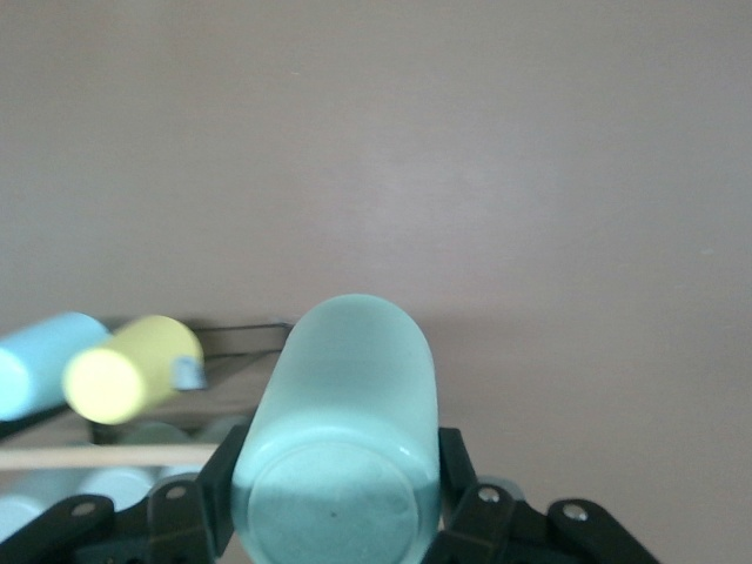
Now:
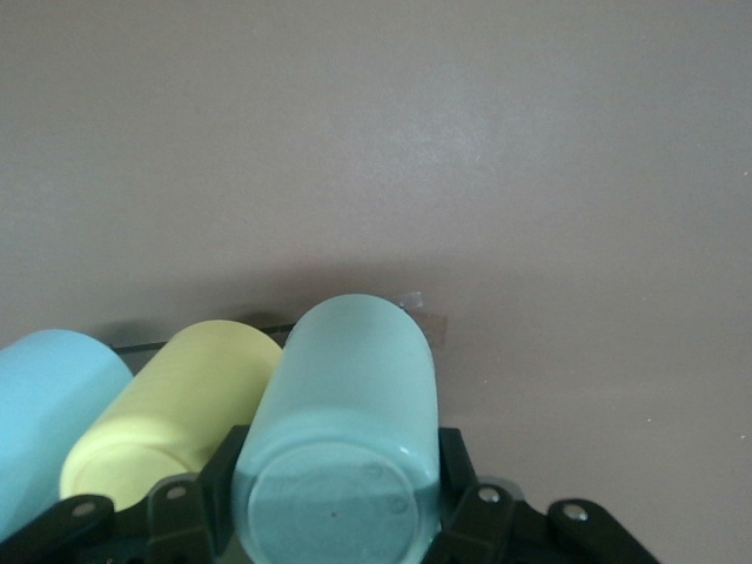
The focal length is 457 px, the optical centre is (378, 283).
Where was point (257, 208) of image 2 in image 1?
[205, 255]
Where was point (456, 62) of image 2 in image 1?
[329, 177]
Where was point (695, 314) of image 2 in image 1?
[479, 345]
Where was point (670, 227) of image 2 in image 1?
[462, 287]
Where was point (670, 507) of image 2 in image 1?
hidden
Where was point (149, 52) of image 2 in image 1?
[152, 160]
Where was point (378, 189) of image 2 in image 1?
[278, 249]
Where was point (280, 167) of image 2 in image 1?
[221, 231]
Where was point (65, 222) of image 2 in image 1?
[92, 254]
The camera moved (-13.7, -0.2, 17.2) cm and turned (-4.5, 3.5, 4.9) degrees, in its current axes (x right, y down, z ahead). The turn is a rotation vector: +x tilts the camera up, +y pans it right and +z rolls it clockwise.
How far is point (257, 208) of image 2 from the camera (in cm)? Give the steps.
Match in image 1: (205, 255)
Lens distortion: small
Corrected for the turn = (205, 255) rotated by (4.5, -3.5, -4.9) degrees = (168, 234)
Disparity in x = 168 - 257 = -89 px
Pixels from centre = 168 - 378 = -210 px
Depth = (focal length * move right - pixels from centre * move ahead) / disparity = (457 * (-13.7) - (-210) * 17.2) / (-89) = (-6260.9 - (-3612)) / (-89) = -2648.9 / (-89) = 29.8 cm
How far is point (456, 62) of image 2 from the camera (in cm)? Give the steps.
Match in image 1: (329, 177)
Lens distortion: small
Corrected for the turn = (329, 177) rotated by (4.5, -3.5, -4.9) degrees = (288, 143)
Disparity in x = 288 - 456 = -168 px
Pixels from centre = 288 - 378 = -90 px
Depth = (focal length * move right - pixels from centre * move ahead) / disparity = (457 * (-13.7) - (-90) * 17.2) / (-168) = (-6260.9 - (-1548)) / (-168) = -4712.9 / (-168) = 28.1 cm
